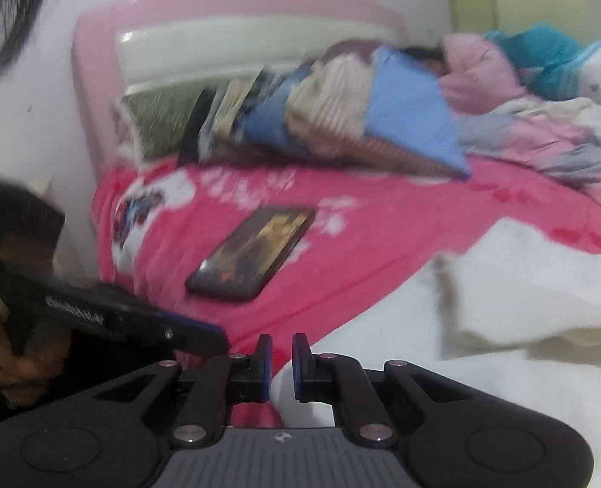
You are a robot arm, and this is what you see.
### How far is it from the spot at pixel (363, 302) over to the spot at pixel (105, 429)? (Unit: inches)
That's roughly 8.2 in.

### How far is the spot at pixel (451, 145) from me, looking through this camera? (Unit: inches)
That's 19.4 in.

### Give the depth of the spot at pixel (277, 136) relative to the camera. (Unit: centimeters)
Depth: 52.2 cm.

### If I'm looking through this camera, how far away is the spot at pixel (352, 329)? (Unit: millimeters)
The depth is 195 mm.

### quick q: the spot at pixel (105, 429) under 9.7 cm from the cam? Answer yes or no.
yes

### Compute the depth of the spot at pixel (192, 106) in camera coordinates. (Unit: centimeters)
63.3 cm from the camera.

